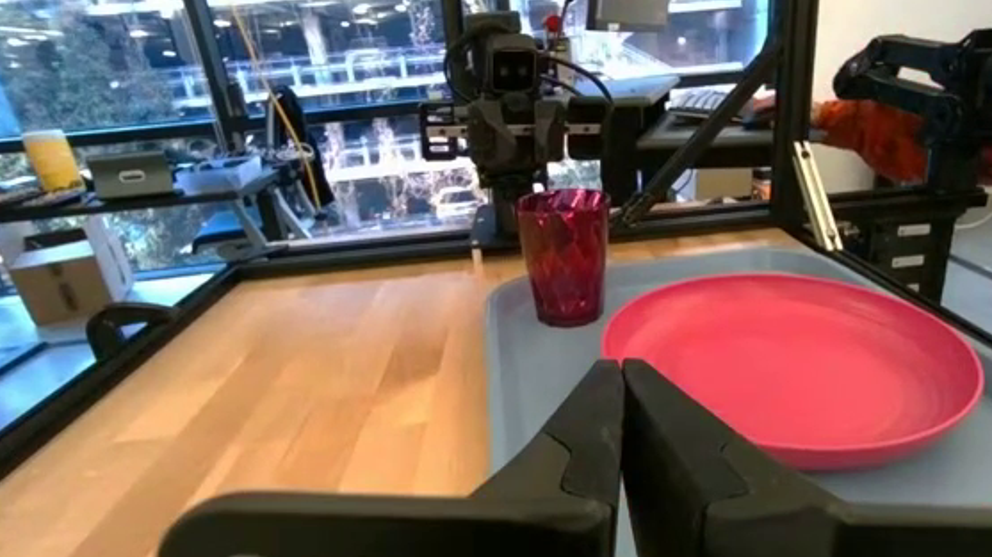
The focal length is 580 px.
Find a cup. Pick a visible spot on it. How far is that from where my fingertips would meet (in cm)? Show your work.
Where the fingertips would meet: pixel (616, 384), depth ≈ 11.0 cm
Cup: pixel (563, 216), depth ≈ 50.7 cm
Forward = object depth - fingertip depth = 50.7 - 11.0 = 39.7 cm
Right of the fingertips ≈ -0.9 cm
Down from the fingertips ≈ -7.8 cm
Total distance = √(forward² + right² + down²) = √(39.7² + (-0.9)² + (-7.8)²) = 40.5 cm
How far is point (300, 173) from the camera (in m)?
2.229
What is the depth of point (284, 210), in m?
2.149
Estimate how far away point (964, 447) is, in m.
0.351
